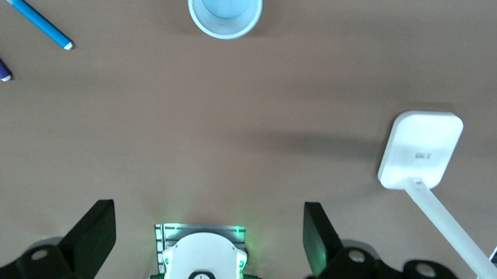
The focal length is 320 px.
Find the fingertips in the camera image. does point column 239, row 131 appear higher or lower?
higher
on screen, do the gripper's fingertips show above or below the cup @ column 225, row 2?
below
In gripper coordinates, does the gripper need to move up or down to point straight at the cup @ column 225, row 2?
up
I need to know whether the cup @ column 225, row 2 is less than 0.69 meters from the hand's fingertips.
yes
